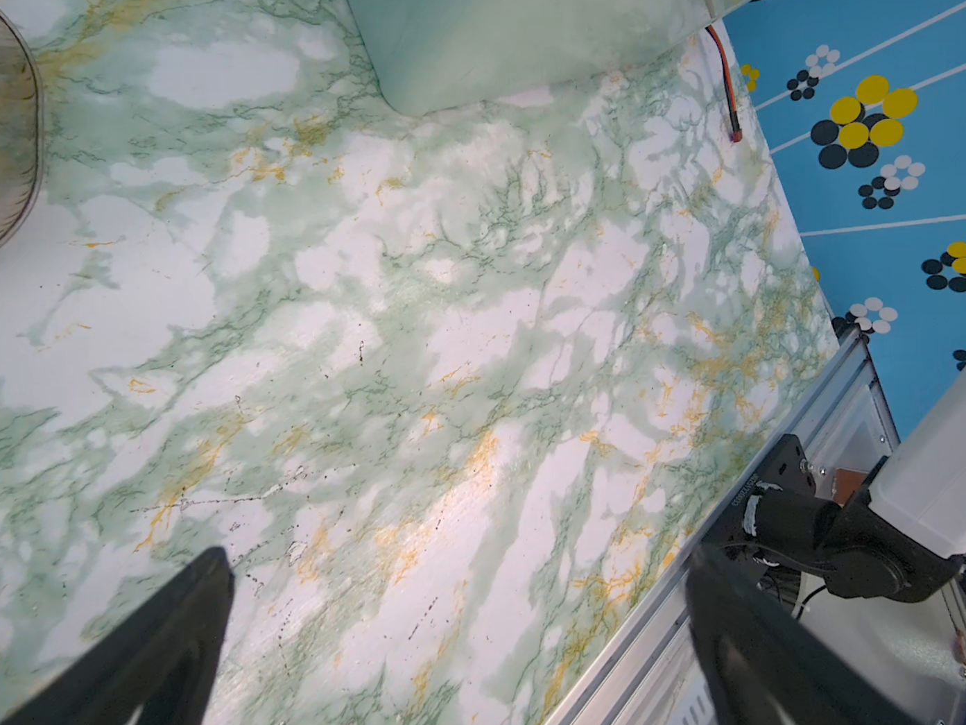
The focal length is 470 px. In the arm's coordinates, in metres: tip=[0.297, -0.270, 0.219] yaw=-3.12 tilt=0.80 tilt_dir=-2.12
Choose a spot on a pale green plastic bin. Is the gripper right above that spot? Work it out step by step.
Pale green plastic bin: pixel (494, 5)
Where the gripper would land: (279, 461)
Error right in the picture ~ 0.063 m
Error up in the picture ~ 0.205 m
Picture right, in the arm's axes = (cos(yaw), sin(yaw)) = (cos(-3.12), sin(-3.12)) = (-1.000, -0.022)
Picture up, in the arm's axes = (-sin(yaw), cos(yaw)) = (0.022, -1.000)
Move = error right * picture right + error up * picture up = 0.063 * (-1.000, -0.022) + 0.205 * (0.022, -1.000) = (-0.058, -0.206) m
New position = tip + move = (0.297, -0.270) + (-0.058, -0.206) = (0.239, -0.476) m
Distance to move = sqrt((-0.058)**2 + (-0.206)**2) = 0.214 m
Lined up (within 0.02 m)? 0.214 >= 0.02, so no
